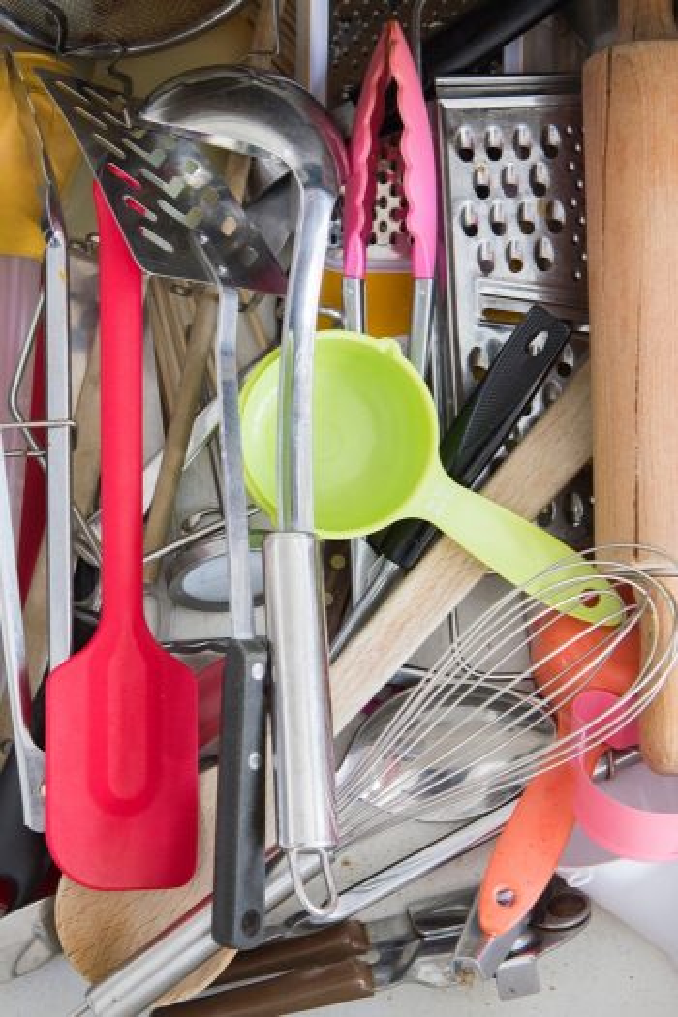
Query: distance from camera to the stainless steel utensil at (293, 545)? Answer in m. A rough figure will do. Leave out the unit.
Result: 0.71
Query: Along the viewing direction, how far away is the metal box grater at (512, 250)? Answer in m. A rough figure will do. Leave out the unit.
Result: 0.80
Query: Checking: how far is the pink tongs from my camera right now? Answer in m. A rough figure will do. Leave out the unit.
Result: 0.79
Query: How far is the green plastic measuring cup at (400, 467) to the pink tongs at (413, 184)? Answer in m. A rough figure will do. Leave out the unit.
Result: 0.10
Query: Has the metal spatula at (227, 256) got more than 1 metre of space between it and the camera? Write 1 for yes and 0 for no.
Result: 0
Query: What is the Euclidean distance between the metal spatula at (227, 256) and the surface at (673, 258)? Answer in m. A rough figure will do. Leave out the unit.
Result: 0.16
